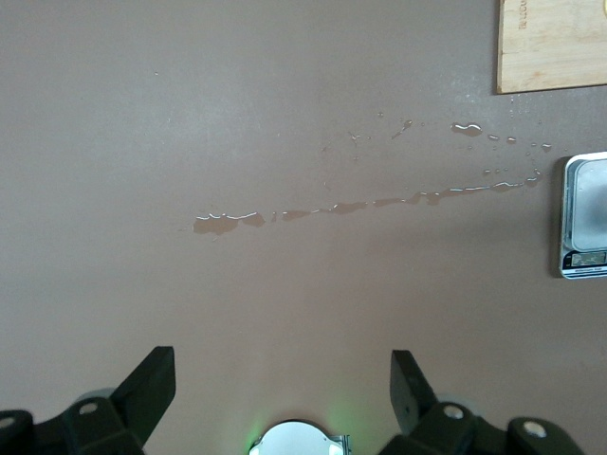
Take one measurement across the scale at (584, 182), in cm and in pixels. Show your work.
Real span ≈ 20.1 cm
Opposite edges: (583, 154), (583, 278)
Span in the image = 278 - 154 = 124 px
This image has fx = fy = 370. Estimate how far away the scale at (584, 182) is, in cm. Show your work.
Depth = focal length * real span / span in the image = 370 * 20.1 / 124 = 60.0 cm
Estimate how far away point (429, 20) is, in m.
0.537
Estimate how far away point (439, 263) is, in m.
0.629
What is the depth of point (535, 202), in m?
0.595
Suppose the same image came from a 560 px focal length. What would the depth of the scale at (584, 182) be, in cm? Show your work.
Depth = focal length * real span / span in the image = 560 * 20.1 / 124 = 90.8 cm
